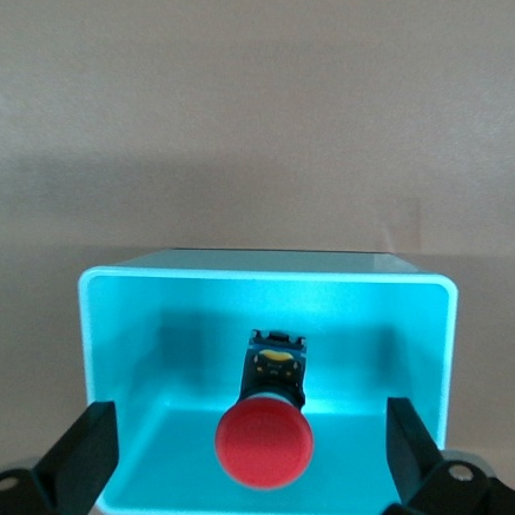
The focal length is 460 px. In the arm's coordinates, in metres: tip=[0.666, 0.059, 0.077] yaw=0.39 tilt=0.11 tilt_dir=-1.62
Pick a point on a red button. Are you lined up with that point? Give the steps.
Red button: at (264, 437)
Where the gripper would land: (259, 383)
Gap right in the image ≈ 0.002 m
Gap up in the image ≈ -0.015 m
Image right, in the arm's axes = (cos(yaw), sin(yaw)) = (cos(0.39), sin(0.39)) = (0.925, 0.380)
Image up, in the arm's axes = (-sin(yaw), cos(yaw)) = (-0.380, 0.925)
Move = gap right × image right + gap up × image up = 0.002 × (0.925, 0.380) + (-0.015) × (-0.380, 0.925) = (0.008, -0.013) m
Goal = tip + move = (0.666, 0.059) + (0.008, -0.013) = (0.674, 0.046) m
Length of the move = √(0.008² + (-0.013)²) = 0.015 m
Lined up (within 0.02 m)? 0.015 < 0.02, so yes
